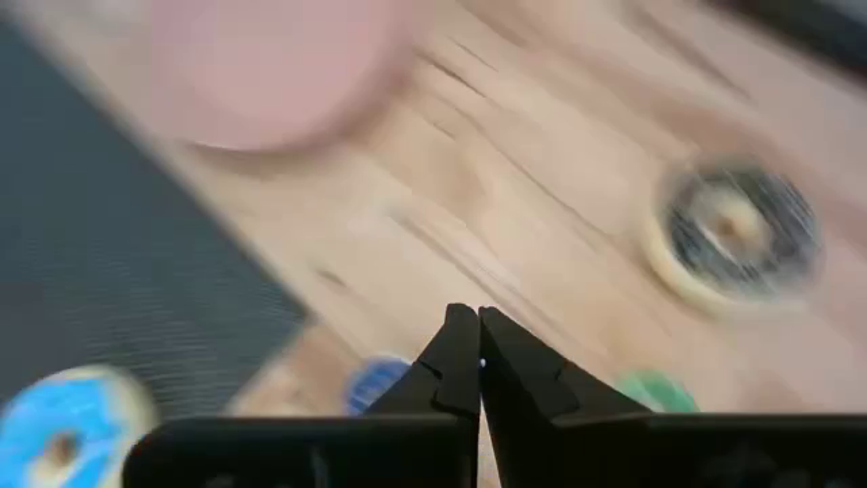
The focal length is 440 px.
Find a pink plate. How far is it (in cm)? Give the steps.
Position in the image: (268, 67)
Edge pixels: (151, 74), (390, 74)
Size in the image = 390 − 151 = 239 px
Real size ≈ 16.9 cm
Depth = focal length × real size / size in the image = 440 × 16.9 / 239 = 31.1 cm
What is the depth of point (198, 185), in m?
0.293
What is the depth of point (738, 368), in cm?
23.1
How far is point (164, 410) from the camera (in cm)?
25.9
